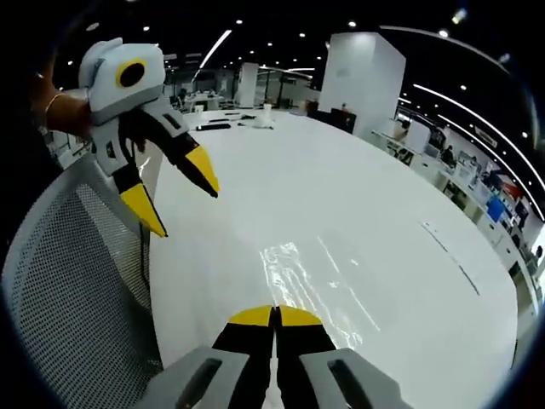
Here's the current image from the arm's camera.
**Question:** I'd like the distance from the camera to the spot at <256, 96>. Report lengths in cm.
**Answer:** About 515 cm.

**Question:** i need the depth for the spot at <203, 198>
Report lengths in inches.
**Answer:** I'd say 12 in.

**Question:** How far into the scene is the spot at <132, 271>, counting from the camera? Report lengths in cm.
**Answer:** Its depth is about 17 cm.

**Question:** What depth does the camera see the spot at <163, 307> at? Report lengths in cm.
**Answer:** The depth is 16 cm.

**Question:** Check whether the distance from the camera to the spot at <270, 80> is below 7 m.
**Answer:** yes

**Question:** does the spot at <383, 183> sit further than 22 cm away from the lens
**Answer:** yes

